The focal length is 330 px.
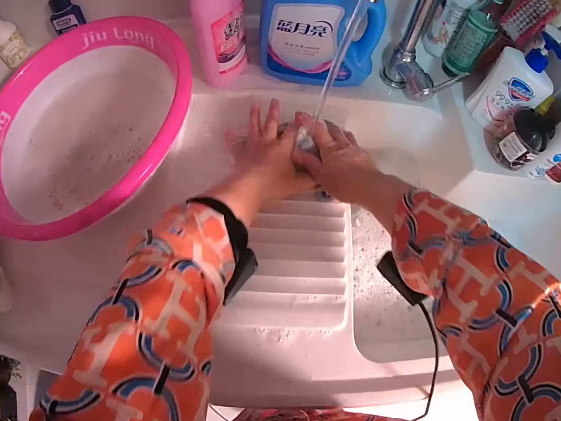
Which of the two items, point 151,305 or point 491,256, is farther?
point 491,256

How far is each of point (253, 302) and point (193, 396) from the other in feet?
0.68

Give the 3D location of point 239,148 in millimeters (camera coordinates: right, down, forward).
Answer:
(-57, -86, 446)

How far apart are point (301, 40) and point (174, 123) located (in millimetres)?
216

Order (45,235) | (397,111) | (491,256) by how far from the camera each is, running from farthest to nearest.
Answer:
(397,111) → (45,235) → (491,256)

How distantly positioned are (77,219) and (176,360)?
19.4cm

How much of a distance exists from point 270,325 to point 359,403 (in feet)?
0.49

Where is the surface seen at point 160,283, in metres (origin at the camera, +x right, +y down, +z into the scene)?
(-0.081, 0.050, 0.208)

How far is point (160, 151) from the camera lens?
1.066 ft

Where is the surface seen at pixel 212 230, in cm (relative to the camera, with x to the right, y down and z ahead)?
(-5.6, 1.6, 26.6)

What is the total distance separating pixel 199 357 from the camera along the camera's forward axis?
20.6 centimetres

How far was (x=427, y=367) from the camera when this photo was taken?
1.173 feet

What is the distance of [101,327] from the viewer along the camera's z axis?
0.571 feet

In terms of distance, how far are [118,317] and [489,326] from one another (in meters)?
0.26

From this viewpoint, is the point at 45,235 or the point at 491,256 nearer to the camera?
the point at 491,256

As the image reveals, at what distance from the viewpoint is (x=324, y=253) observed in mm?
416

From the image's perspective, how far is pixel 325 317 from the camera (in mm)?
384

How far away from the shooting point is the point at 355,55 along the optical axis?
0.44 m

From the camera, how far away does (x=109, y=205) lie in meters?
0.30

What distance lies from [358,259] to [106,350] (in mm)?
441

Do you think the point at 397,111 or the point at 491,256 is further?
the point at 397,111

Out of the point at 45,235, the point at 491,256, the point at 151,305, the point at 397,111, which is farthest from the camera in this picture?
the point at 397,111

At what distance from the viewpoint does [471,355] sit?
0.21 metres
